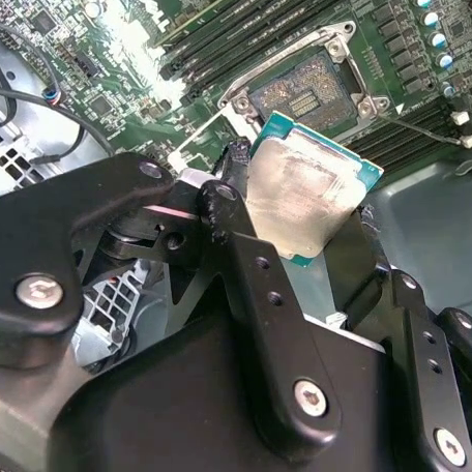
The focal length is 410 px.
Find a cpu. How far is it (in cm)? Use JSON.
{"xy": [303, 198], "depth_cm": 14.4}
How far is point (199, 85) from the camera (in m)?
0.27
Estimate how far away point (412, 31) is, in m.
0.25
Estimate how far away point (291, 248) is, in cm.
15.8
